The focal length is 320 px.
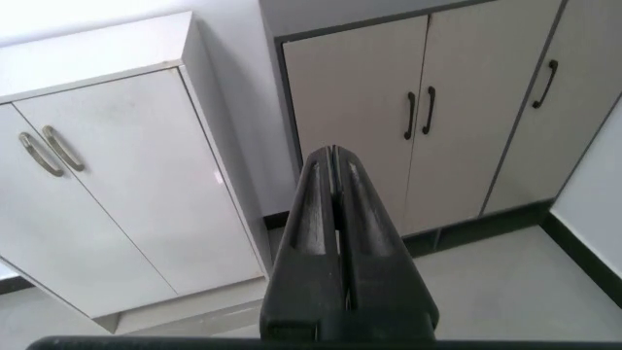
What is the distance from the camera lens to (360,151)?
73.2 cm

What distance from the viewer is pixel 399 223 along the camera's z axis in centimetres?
100.7

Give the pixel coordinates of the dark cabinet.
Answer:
[427, 107]

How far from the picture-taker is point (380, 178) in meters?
0.821

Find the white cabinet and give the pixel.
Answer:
[107, 185]
